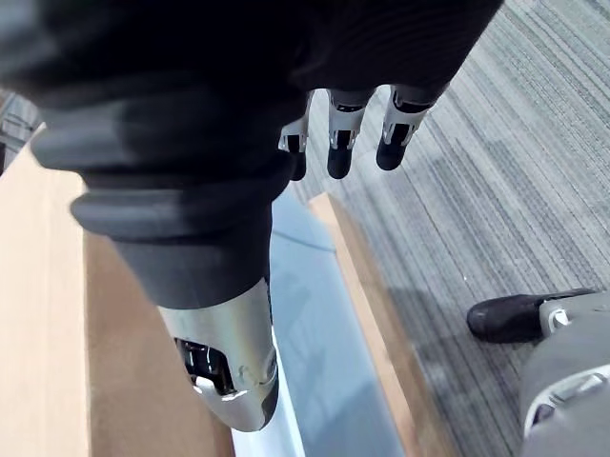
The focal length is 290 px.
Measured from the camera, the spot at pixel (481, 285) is fifty-three centimetres away.
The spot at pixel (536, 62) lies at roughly fifty-seven centimetres from the camera.
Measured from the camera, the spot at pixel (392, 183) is sixty-five centimetres away.
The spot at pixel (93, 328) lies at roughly twelve centimetres from the camera.
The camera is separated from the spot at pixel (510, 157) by fifty-five centimetres.
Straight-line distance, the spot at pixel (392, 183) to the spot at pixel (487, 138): twenty centimetres.
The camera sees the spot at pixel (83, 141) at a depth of five centimetres.
